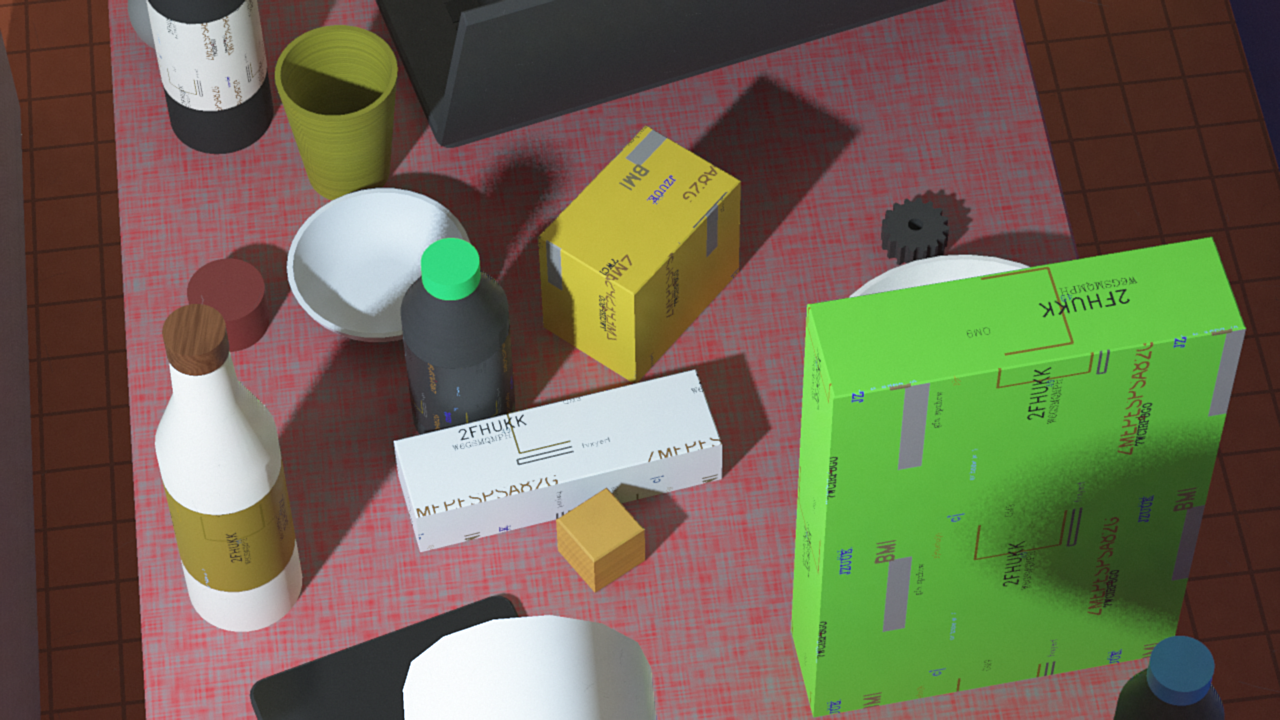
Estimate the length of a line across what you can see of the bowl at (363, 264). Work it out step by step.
Physical size: about 9.2 cm
Endpoints: (322, 324), (414, 193)
Size in the image = sqrt((414 - 322)^2 + (324 - 193)^2) = 160 px
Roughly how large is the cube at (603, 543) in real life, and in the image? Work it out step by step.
Physical size: about 4.3 cm
Endpoints: (578, 505), (623, 573)
Size in the image = sqrt((623 - 578)^2 + (573 - 505)^2) = 82 px
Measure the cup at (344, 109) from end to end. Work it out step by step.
Physical size: about 9.5 cm
Endpoints: (324, 26), (364, 189)
Size in the image = sqrt((364 - 324)^2 + (189 - 26)^2) = 168 px
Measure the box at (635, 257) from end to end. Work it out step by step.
Physical size: about 12.9 cm
Endpoints: (562, 338), (717, 168)
Size in the image = sqrt((717 - 562)^2 + (338 - 168)^2) = 230 px
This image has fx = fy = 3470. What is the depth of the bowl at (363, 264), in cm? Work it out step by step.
Depth = focal length * physical size / size in the image = 3470 * 9.2 / 160 = 199.5 cm
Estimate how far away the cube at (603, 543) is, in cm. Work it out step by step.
Depth = focal length * physical size / size in the image = 3470 * 4.3 / 82 = 182.0 cm
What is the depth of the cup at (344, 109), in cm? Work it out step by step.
Depth = focal length * physical size / size in the image = 3470 * 9.5 / 168 = 196.2 cm
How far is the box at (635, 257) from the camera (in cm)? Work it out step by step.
Depth = focal length * physical size / size in the image = 3470 * 12.9 / 230 = 194.6 cm
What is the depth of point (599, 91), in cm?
197.9
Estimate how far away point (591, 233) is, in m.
1.844
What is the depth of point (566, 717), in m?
1.294
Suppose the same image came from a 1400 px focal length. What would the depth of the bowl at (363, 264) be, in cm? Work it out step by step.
Depth = focal length * physical size / size in the image = 1400 * 9.2 / 160 = 80.5 cm
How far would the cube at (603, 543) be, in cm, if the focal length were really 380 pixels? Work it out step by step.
Depth = focal length * physical size / size in the image = 380 * 4.3 / 82 = 19.9 cm
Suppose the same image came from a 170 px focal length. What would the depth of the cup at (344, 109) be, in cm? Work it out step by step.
Depth = focal length * physical size / size in the image = 170 * 9.5 / 168 = 9.6 cm
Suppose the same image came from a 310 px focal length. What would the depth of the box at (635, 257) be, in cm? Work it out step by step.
Depth = focal length * physical size / size in the image = 310 * 12.9 / 230 = 17.4 cm
